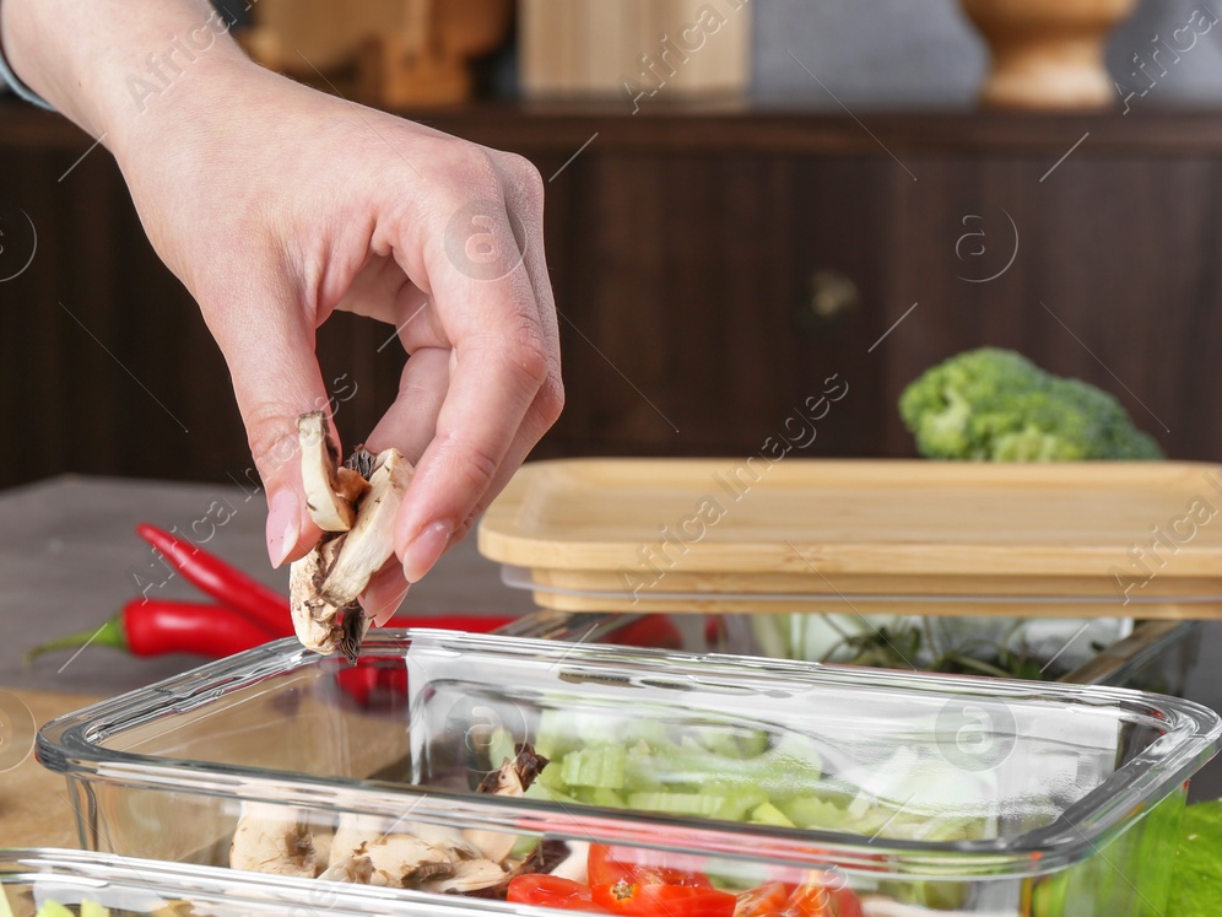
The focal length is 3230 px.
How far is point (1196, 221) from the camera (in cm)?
159.8
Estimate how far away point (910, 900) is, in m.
0.710
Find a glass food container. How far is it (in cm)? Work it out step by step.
Pixel: (913, 641)
Edges: (501, 630), (1195, 659)
Size in the image = sqrt((1195 - 501)^2 + (659 - 630)^2) = 695 px
Physical size: about 21.4 cm
Depth = focal length * physical size / size in the image = 3230 * 21.4 / 695 = 99.5 cm
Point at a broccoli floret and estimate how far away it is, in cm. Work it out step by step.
Pixel: (1016, 414)
Edges: (903, 395), (1160, 447)
Size in the image = sqrt((1160 - 903)^2 + (447 - 395)^2) = 262 px
Physical size: about 9.1 cm
Depth = focal length * physical size / size in the image = 3230 * 9.1 / 262 = 112.2 cm
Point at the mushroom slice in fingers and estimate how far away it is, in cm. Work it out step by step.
Pixel: (344, 548)
Edges: (328, 653), (358, 449)
Size in the image = sqrt((358 - 328)^2 + (653 - 449)^2) = 206 px
Physical size: about 5.2 cm
Depth = focal length * physical size / size in the image = 3230 * 5.2 / 206 = 81.5 cm
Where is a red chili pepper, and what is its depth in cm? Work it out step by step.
Pixel: (171, 631)
Edges: (25, 657), (270, 634)
Size in the image = sqrt((270 - 25)^2 + (657 - 634)^2) = 246 px
Physical size: about 8.3 cm
Depth = focal length * physical size / size in the image = 3230 * 8.3 / 246 = 109.0 cm
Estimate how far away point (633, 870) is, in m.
0.728
